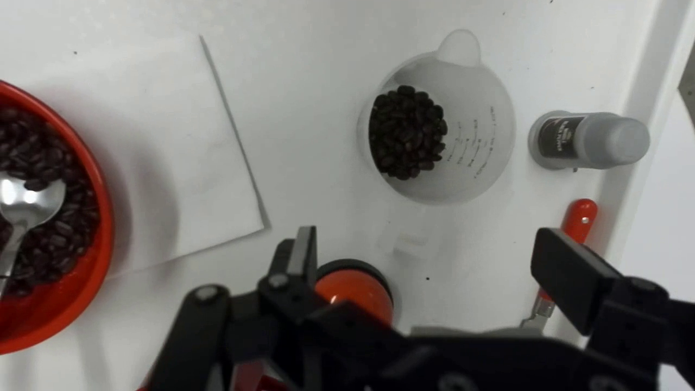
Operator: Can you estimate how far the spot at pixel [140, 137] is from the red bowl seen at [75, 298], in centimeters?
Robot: 11.1
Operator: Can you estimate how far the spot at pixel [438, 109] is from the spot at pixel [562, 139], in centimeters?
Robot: 9.0
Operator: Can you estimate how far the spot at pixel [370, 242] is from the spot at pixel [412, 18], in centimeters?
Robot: 16.9
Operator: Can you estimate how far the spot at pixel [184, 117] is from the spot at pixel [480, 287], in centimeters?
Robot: 26.7
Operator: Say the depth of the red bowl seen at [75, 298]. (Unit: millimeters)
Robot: 249
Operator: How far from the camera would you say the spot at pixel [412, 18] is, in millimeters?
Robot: 289
